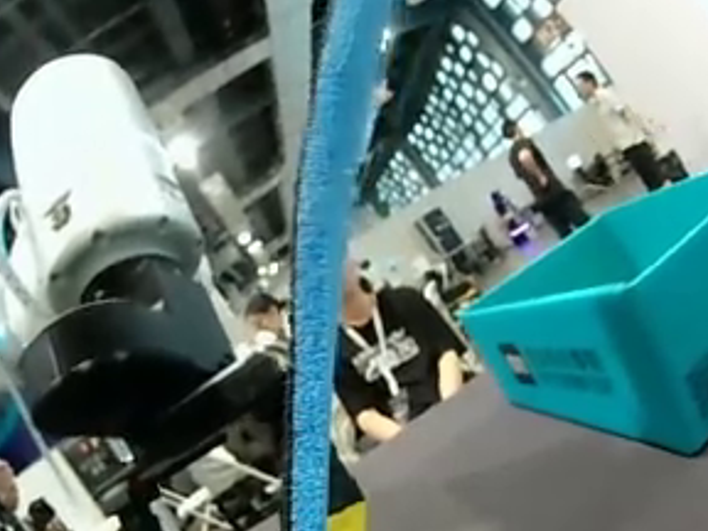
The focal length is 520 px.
**Question:** What depth would a depth sensor at the camera report for the point at [495, 254]?
**Answer:** 7.1 m

**Question:** Which has the larger depth value, the point at [283, 72] or the point at [367, 394]?
**Answer:** the point at [283, 72]

**Question:** Is the point at [261, 190] nearer than 11 m to the camera or not?
**Answer:** yes

**Question:** Say whether the point at [667, 82] is located less than 2 m from the camera that shot this.
**Answer:** no

**Question:** Distance of the point at [598, 401] from camera < 0.22 m?
**Answer:** no

**Question:** Taking depth into account, what's the distance between the point at [261, 190] and the point at [283, 72]?
**Answer:** 1.9 m

**Question:** At what distance from the camera does the point at [527, 3] appear?
**Answer:** 6.1 m

